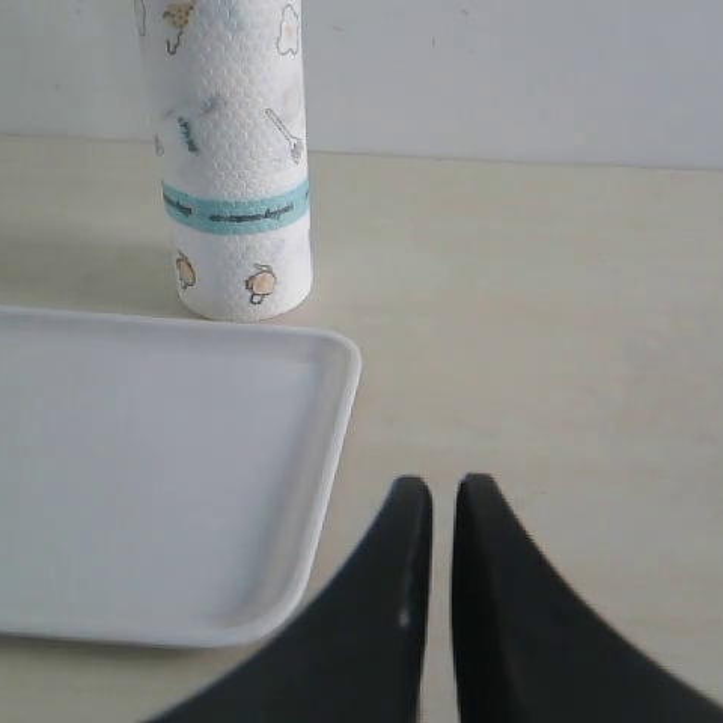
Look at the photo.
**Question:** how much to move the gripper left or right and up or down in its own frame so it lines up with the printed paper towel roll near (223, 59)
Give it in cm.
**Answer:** 10.7 cm to the left, 6.8 cm up.

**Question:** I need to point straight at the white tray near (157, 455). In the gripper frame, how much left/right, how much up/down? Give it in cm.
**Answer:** 13.7 cm to the left, 10.8 cm down.

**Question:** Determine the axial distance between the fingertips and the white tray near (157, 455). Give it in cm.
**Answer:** 21.2 cm.

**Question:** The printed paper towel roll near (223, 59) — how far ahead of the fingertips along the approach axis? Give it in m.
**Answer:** 0.286 m.

